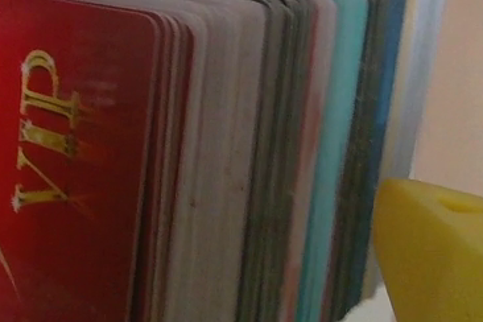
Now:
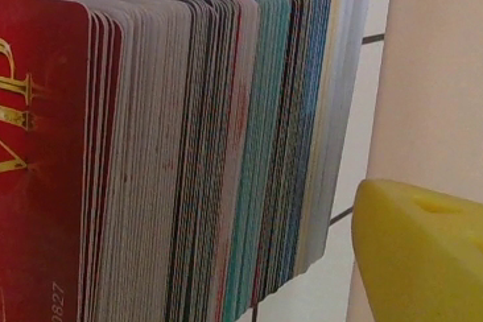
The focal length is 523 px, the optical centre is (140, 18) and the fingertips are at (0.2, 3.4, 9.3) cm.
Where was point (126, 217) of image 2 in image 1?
[194, 247]
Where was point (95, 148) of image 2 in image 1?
[163, 171]
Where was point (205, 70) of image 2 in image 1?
[279, 78]
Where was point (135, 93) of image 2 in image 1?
[206, 106]
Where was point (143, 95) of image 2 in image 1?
[214, 109]
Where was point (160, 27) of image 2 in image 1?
[234, 29]
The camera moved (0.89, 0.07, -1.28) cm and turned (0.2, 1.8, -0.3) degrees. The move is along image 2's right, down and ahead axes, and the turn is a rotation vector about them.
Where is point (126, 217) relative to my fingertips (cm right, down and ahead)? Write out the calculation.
Match in image 1: (194, 247)
Lens distortion: small
With the camera's turn undone = (194, 247) rotated by (-0.2, -1.8, 0.3) degrees = (176, 249)
Shift in x = 176 − 126 = 50 px
Pixels from centre = 176 − 140 = 36 px
Depth = (focal length × move right − pixels from centre × move ahead) ÷ shift = (523 × 0.89 − 36 × (-1.28)) ÷ 50 = (465.47 − (-46.08)) ÷ 50 = 511.55 ÷ 50 = 10.2 cm
Right of the camera = (x − centre x) × depth ÷ focal length = (126 − 140) × 10.2 ÷ 523 = -0.3 cm
Down from the camera = (y − centre y) × depth ÷ focal length = (217 − 18) × 10.2 ÷ 523 = 3.9 cm
Offset = (right, down, depth) − fingertips = (-0.3, 3.9, 10.2) − (0.2, 3.4, 9.3) = (-0.5, 0.5, 0.9) cm
Between the fingers? maybe
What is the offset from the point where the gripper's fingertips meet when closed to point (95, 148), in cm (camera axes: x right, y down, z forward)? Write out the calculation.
Match in image 1: (163, 171)
Lens distortion: small
With the camera's turn undone = (163, 171) rotated by (-0.2, -1.8, 0.3) degrees = (146, 173)
Shift in x = 146 − 95 = 51 px
Pixels from centre = 146 − 140 = 6 px
Depth = (focal length × move right − pixels from centre × move ahead) ÷ shift = (523 × 0.89 − 6 × (-1.28)) ÷ 51 = (465.47 − (-7.68)) ÷ 51 = 473.15 ÷ 51 = 9.3 cm
Right of the camera = (x − centre x) × depth ÷ focal length = (95 − 140) × 9.3 ÷ 523 = -0.8 cm
Down from the camera = (y − centre y) × depth ÷ focal length = (148 − 18) × 9.3 ÷ 523 = 2.3 cm
Offset = (right, down, depth) − fingertips = (-0.8, 2.3, 9.3) − (0.2, 3.4, 9.3) = (-1.0, -1.1, 0.0) cm
Between the fingers? maybe
